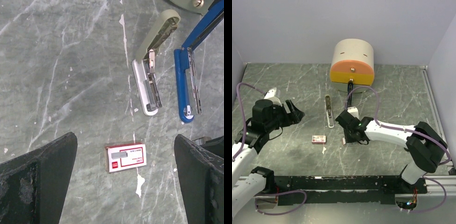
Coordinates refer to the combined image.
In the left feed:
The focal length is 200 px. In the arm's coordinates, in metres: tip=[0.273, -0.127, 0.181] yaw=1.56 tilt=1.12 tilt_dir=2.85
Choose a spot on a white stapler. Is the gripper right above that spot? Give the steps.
White stapler: at (148, 88)
Where the gripper would land: (69, 140)
Offset right in the picture ≈ 0.124 m
Offset up in the picture ≈ 0.091 m
Picture right, in the arm's axes = (cos(yaw), sin(yaw)) = (cos(1.56), sin(1.56)) = (0.011, 1.000)
Picture up, in the arm's axes = (-sin(yaw), cos(yaw)) = (-1.000, 0.011)
Move = offset right × picture right + offset up × picture up = 0.124 × (0.011, 1.000) + 0.091 × (-1.000, 0.011) = (-0.090, 0.125) m
Goal = tip + move = (0.273, -0.127) + (-0.090, 0.125) = (0.183, -0.002) m
Length of the move = √((-0.090)² + 0.125²) = 0.154 m
Lined up (within 0.02 m)? 0.154 ≥ 0.02, so no
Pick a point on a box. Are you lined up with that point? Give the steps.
Box: at (125, 158)
Where the gripper would land: (69, 140)
Offset right in the picture ≈ 0.086 m
Offset up in the picture ≈ -0.026 m
Picture right, in the arm's axes = (cos(yaw), sin(yaw)) = (cos(1.56), sin(1.56)) = (0.011, 1.000)
Picture up, in the arm's axes = (-sin(yaw), cos(yaw)) = (-1.000, 0.011)
Move = offset right × picture right + offset up × picture up = 0.086 × (0.011, 1.000) + (-0.026) × (-1.000, 0.011) = (0.027, 0.086) m
Goal = tip + move = (0.273, -0.127) + (0.027, 0.086) = (0.300, -0.041) m
Length of the move = √(0.027² + 0.086²) = 0.090 m
Lined up (within 0.02 m)? 0.090 ≥ 0.02, so no
